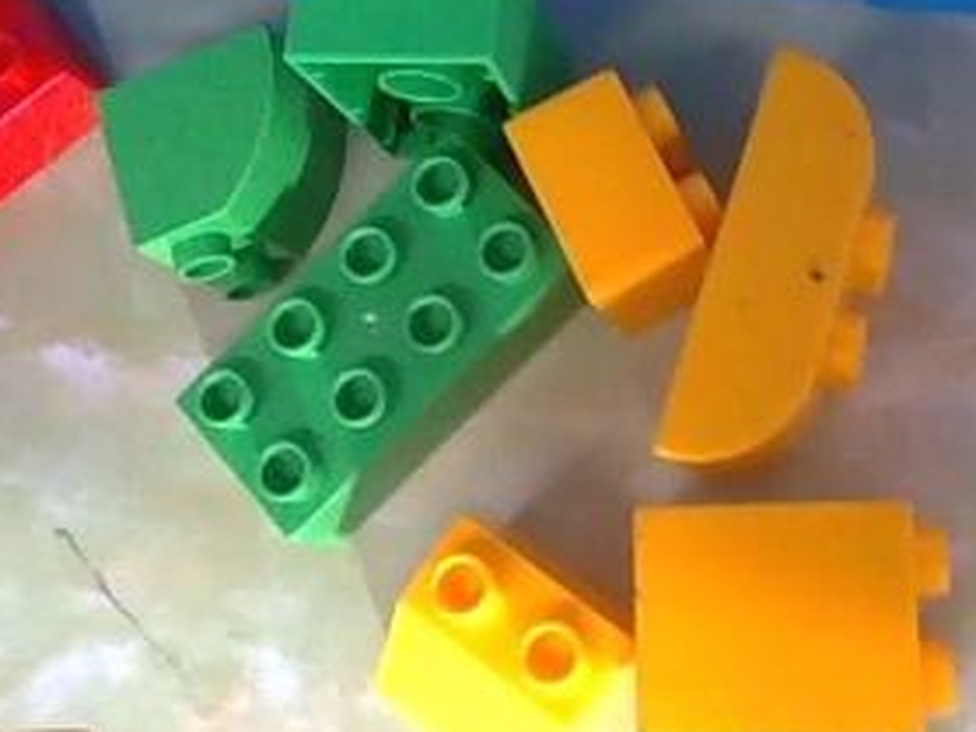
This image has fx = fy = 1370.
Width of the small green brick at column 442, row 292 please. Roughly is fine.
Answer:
Around 4 cm, I'd say.
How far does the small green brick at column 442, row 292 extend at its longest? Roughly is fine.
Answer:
Roughly 6 cm.
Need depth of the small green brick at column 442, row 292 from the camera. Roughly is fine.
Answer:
The small green brick at column 442, row 292 sits about 22 cm away.
